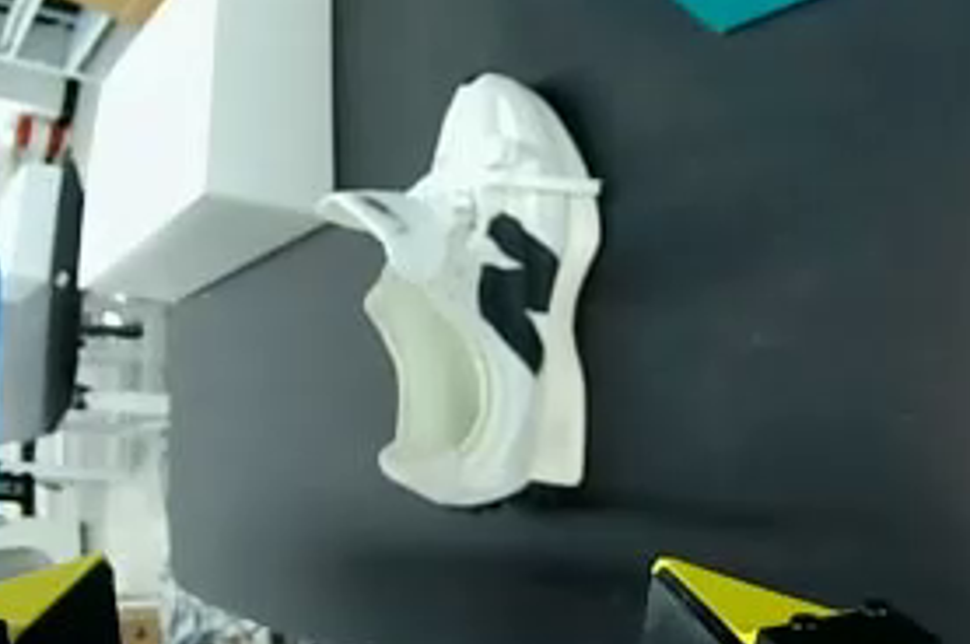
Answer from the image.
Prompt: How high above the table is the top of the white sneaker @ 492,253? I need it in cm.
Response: roughly 13.7 centimeters

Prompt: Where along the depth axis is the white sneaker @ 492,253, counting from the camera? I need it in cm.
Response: roughly 44.1 centimeters

